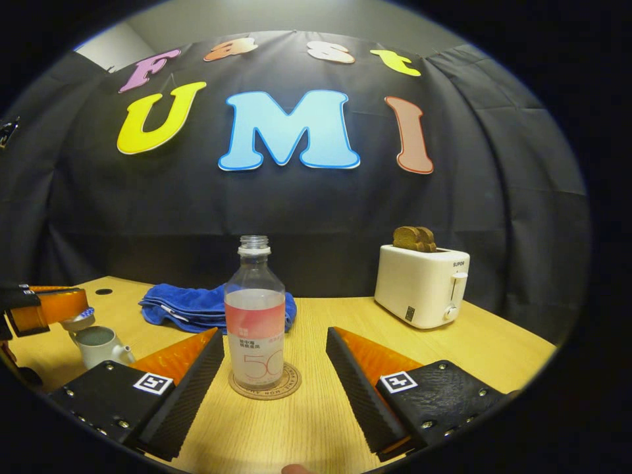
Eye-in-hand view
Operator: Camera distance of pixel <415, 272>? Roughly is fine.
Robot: 35 centimeters
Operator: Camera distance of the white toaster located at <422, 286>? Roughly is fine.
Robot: 33 centimeters
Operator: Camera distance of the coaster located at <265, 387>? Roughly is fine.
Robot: 17 centimeters
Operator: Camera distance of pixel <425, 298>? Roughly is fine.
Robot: 32 centimeters
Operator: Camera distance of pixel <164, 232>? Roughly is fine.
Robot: 49 centimeters
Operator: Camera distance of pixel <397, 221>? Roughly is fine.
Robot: 54 centimeters
